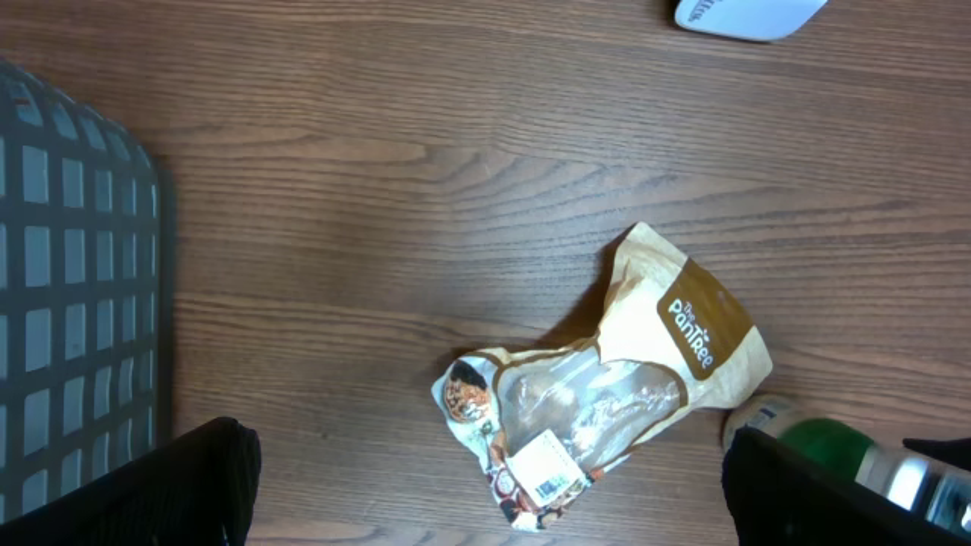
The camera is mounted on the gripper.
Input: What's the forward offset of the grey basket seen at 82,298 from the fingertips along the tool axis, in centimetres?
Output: It's 13.6 centimetres.
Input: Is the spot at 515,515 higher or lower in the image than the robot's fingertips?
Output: In the image, the spot at 515,515 appears lower than the robot's fingertips.
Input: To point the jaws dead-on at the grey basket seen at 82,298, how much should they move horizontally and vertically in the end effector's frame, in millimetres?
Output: The alignment correction needed for the grey basket seen at 82,298 in the gripper frame is 196 millimetres to the left and 42 millimetres down.
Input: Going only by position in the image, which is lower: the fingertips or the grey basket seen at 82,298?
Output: In the image, the fingertips appear lower than the grey basket seen at 82,298.
